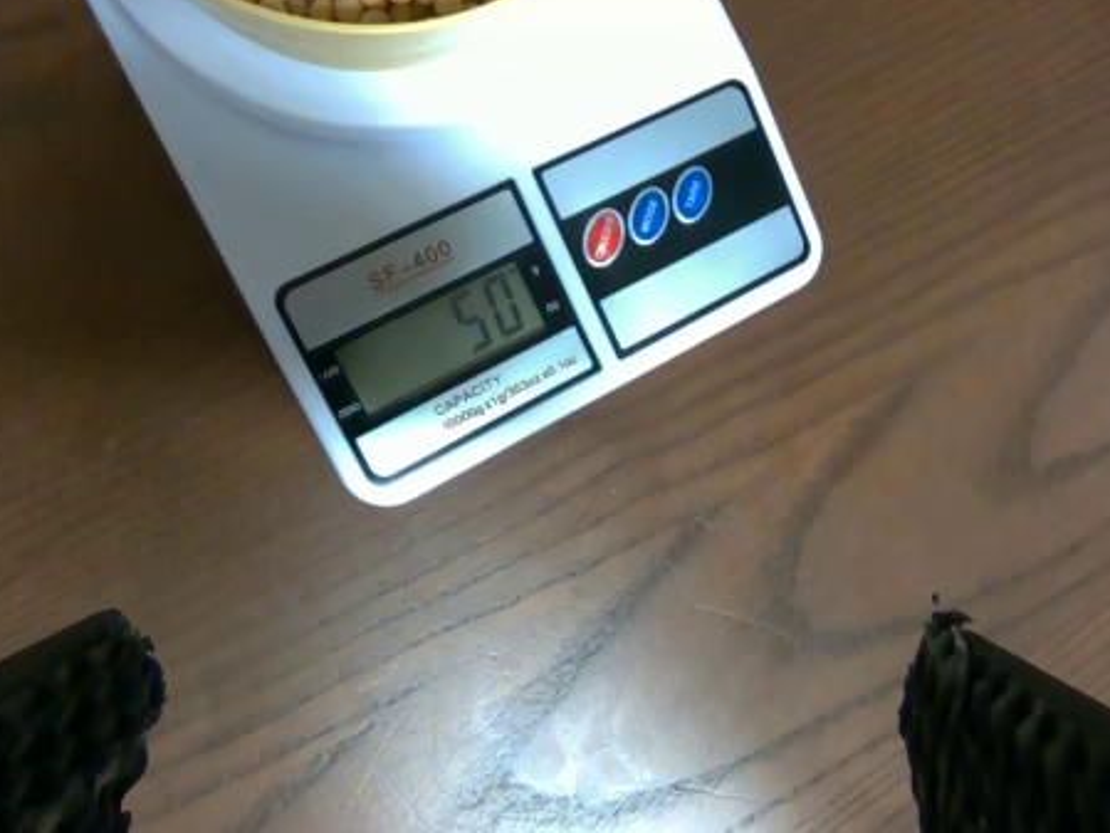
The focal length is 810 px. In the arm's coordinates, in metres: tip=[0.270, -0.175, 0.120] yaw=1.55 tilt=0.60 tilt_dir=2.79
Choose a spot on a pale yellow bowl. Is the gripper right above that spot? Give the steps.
Pale yellow bowl: pixel (352, 45)
Going straight down, the gripper lands at: (436, 560)
Offset right in the image ≈ -0.025 m
Offset up in the image ≈ 0.109 m
Image right, in the arm's axes = (cos(yaw), sin(yaw)) = (cos(1.55), sin(1.55)) = (0.021, 1.000)
Image up, in the arm's axes = (-sin(yaw), cos(yaw)) = (-1.000, 0.021)
Move = offset right * image right + offset up * image up = -0.025 * (0.021, 1.000) + 0.109 * (-1.000, 0.021) = (-0.110, -0.023) m
Goal = tip + move = (0.270, -0.175) + (-0.110, -0.023) = (0.160, -0.198) m
Length of the move = sqrt((-0.110)^2 + (-0.023)^2) = 0.112 m
Lined up (within 0.02 m)? 0.112 >= 0.02, so no
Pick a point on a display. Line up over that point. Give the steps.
Display: pixel (428, 347)
Going straight down, the gripper lands at: (436, 560)
Offset right in the image ≈ -0.005 m
Offset up in the image ≈ 0.055 m
Image right, in the arm's axes = (cos(yaw), sin(yaw)) = (cos(1.55), sin(1.55)) = (0.021, 1.000)
Image up, in the arm's axes = (-sin(yaw), cos(yaw)) = (-1.000, 0.021)
Move = offset right * image right + offset up * image up = -0.005 * (0.021, 1.000) + 0.055 * (-1.000, 0.021) = (-0.055, -0.004) m
Goal = tip + move = (0.270, -0.175) + (-0.055, -0.004) = (0.215, -0.179) m
Length of the move = sqrt((-0.055)^2 + (-0.004)^2) = 0.055 m
Lined up before moving (within 0.02 m)? 0.055 >= 0.02, so no
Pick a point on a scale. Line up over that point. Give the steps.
Scale: pixel (505, 216)
Going straight down, the gripper lands at: (436, 560)
Offset right in the image ≈ 0.013 m
Offset up in the image ≈ 0.089 m
Image right, in the arm's axes = (cos(yaw), sin(yaw)) = (cos(1.55), sin(1.55)) = (0.021, 1.000)
Image up, in the arm's axes = (-sin(yaw), cos(yaw)) = (-1.000, 0.021)
Move = offset right * image right + offset up * image up = 0.013 * (0.021, 1.000) + 0.089 * (-1.000, 0.021) = (-0.089, 0.015) m
Goal = tip + move = (0.270, -0.175) + (-0.089, 0.015) = (0.181, -0.160) m
Length of the move = sqrt((-0.089)^2 + 0.015^2) = 0.090 m
Lined up before moving (within 0.02 m)? 0.090 >= 0.02, so no
